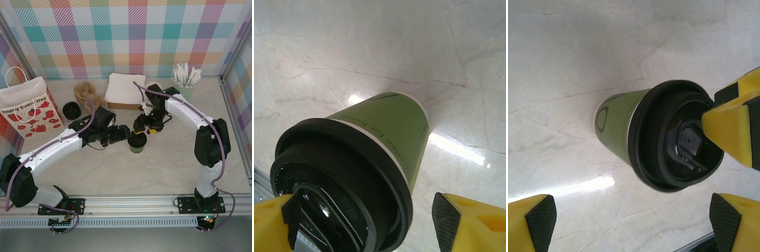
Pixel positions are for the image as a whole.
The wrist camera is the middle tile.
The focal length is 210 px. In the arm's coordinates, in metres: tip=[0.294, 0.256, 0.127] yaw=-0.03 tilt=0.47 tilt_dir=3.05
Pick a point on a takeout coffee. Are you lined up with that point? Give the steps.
Takeout coffee: at (391, 120)
Where the gripper would land: (366, 204)
Offset right in the image ~ -0.007 m, after correcting for the viewing angle (in raw pixels, the point is right of the landing spot)
Offset up in the image ~ 0.021 m
Image right, in the arm's axes = (cos(yaw), sin(yaw)) = (cos(-0.03), sin(-0.03)) = (1.000, -0.030)
Image up, in the arm's axes = (-sin(yaw), cos(yaw)) = (0.030, 1.000)
Move = offset right * image right + offset up * image up = -0.007 * (1.000, -0.030) + 0.021 * (0.030, 1.000) = (-0.006, 0.021) m
New position = tip + move = (0.294, 0.256) + (-0.006, 0.021) = (0.288, 0.277) m
Length of the move = sqrt((-0.006)**2 + 0.021**2) = 0.022 m
Lined up (within 0.02 m)? 0.022 >= 0.02, so no
